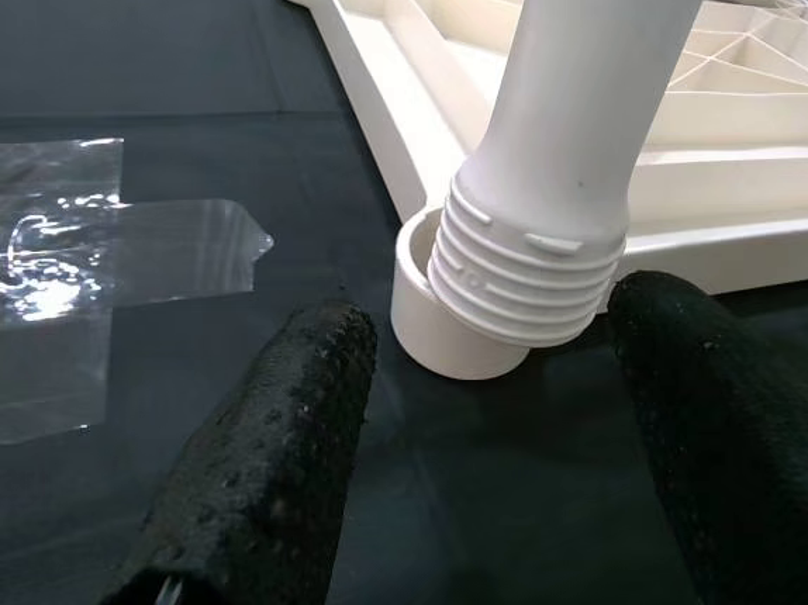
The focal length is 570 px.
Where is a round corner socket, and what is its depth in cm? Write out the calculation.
Position in the image: (432, 336)
Opposite edges: (397, 239), (486, 379)
Span in the image = √((486 − 397)² + (379 − 239)²) = 166 px
Actual span ≈ 5.1 cm
Distance = focal length × actual span ÷ span in the image = 570 × 5.1 ÷ 166 = 17.5 cm
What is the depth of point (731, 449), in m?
0.07
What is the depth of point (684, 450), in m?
0.07
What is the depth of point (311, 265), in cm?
19.8
